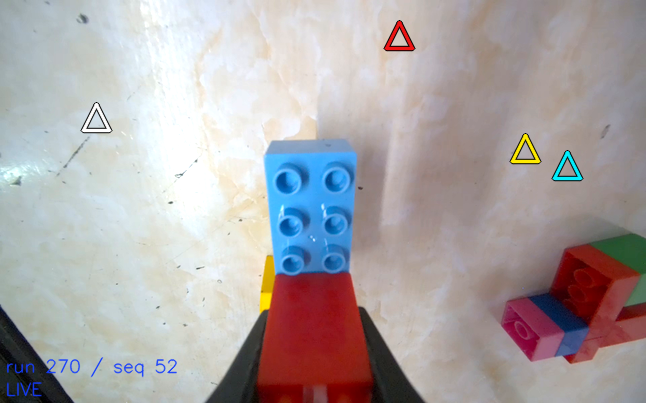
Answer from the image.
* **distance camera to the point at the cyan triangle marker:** 6.0 in.
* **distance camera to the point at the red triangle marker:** 4.5 in.
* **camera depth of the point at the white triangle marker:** 4.6 in.
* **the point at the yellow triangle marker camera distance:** 5.7 in.
